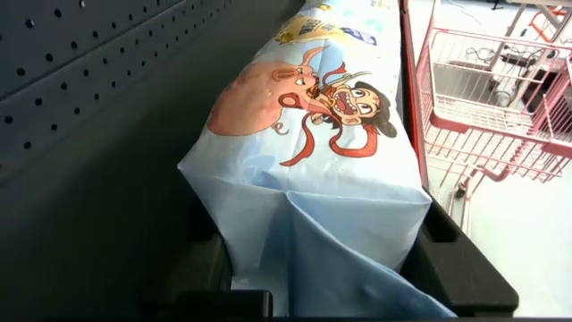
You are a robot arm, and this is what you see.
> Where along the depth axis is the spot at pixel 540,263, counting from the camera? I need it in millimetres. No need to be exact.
1036 millimeters
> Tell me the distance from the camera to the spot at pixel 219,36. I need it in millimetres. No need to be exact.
440 millimeters
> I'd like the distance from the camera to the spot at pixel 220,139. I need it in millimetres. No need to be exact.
84 millimeters
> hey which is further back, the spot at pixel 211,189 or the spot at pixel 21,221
The spot at pixel 21,221
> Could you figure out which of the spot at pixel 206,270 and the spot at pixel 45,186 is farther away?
The spot at pixel 45,186
